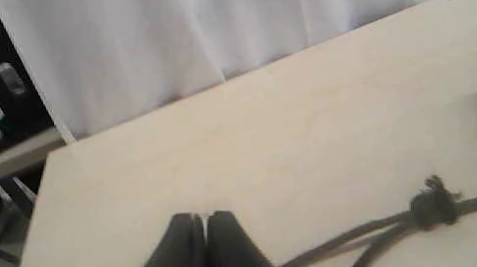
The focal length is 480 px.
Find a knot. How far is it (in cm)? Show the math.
Location: (432, 207)
Opposite edges: (419, 193), (452, 223)
Apparent size = √((452 − 419)² + (223 − 193)²) = 45 px
True size ≈ 3.4 cm
Distance = focal length × true size ÷ apparent size = 480 × 3.4 ÷ 45 = 36.3 cm
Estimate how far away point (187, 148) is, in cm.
57.4
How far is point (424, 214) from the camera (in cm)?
36.1
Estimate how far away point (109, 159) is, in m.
0.62
